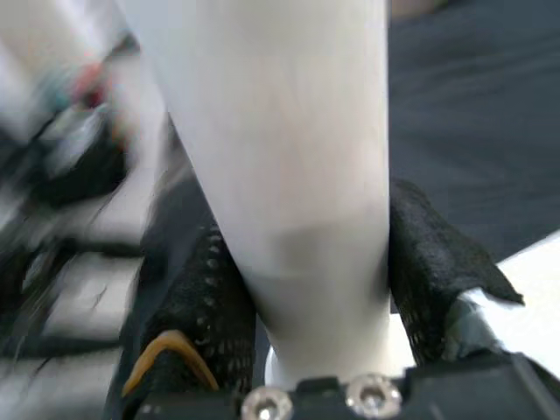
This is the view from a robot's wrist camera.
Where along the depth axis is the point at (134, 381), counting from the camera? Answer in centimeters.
approx. 5.8 centimeters
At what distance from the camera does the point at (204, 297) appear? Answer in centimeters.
approx. 6.0 centimeters
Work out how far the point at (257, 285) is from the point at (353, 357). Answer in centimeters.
approx. 3.4 centimeters
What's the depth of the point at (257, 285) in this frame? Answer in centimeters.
approx. 6.9 centimeters
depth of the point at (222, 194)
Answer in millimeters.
approx. 57 millimeters
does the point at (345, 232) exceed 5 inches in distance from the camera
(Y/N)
N
